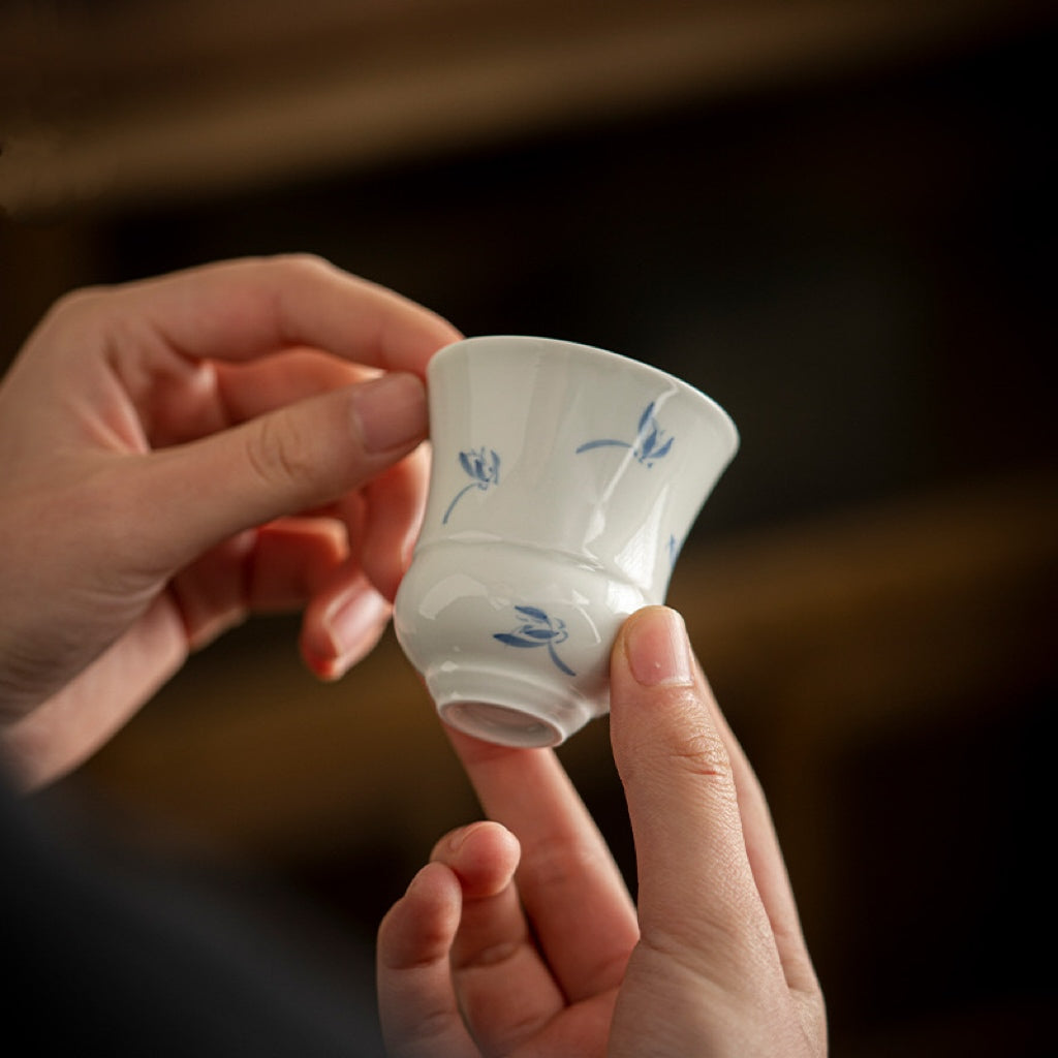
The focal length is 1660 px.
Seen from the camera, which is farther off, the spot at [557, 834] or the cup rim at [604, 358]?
spot at [557, 834]
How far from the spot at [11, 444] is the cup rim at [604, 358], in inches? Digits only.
5.4
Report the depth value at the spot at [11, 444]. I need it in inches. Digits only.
13.3
